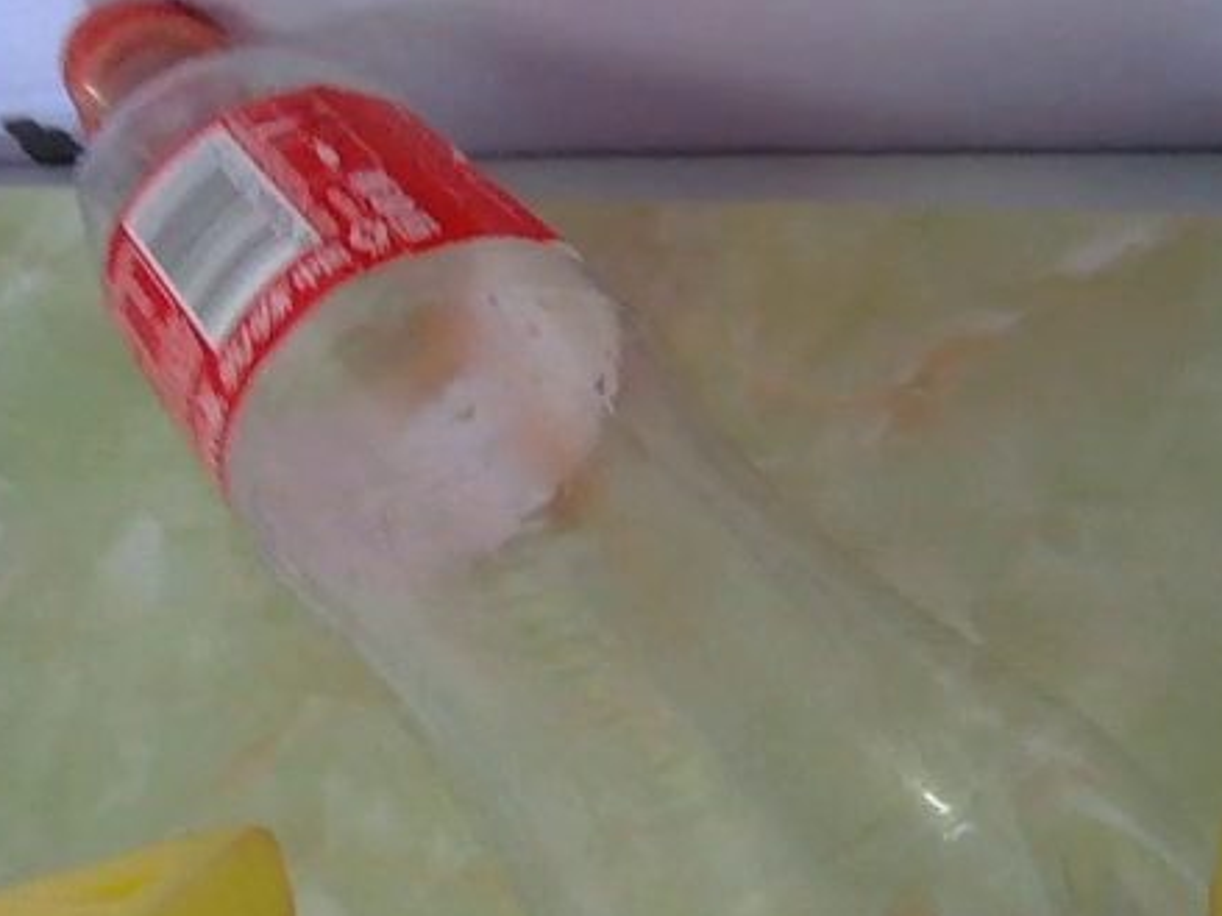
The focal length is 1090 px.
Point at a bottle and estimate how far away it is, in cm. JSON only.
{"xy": [828, 864], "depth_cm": 13.7}
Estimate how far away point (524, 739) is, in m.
0.148
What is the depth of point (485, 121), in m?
0.218
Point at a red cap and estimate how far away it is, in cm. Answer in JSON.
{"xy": [118, 37], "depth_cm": 20.6}
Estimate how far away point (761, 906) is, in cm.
13.7
